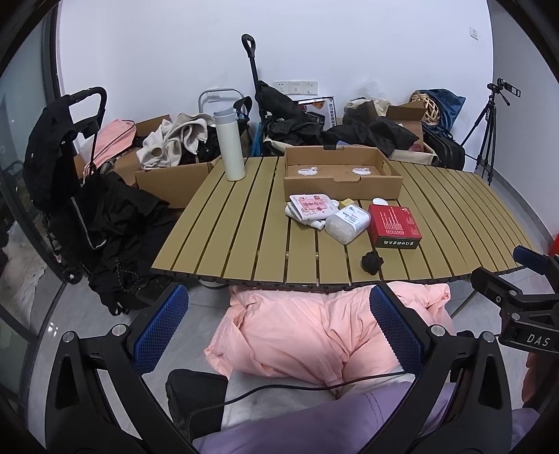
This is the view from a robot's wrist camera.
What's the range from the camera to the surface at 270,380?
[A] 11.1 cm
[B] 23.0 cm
B
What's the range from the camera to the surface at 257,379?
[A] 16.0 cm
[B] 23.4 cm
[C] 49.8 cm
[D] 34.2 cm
B
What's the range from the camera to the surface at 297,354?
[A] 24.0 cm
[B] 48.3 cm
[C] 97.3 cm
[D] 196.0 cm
A
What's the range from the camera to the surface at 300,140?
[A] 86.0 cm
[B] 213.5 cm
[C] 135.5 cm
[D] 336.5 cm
A
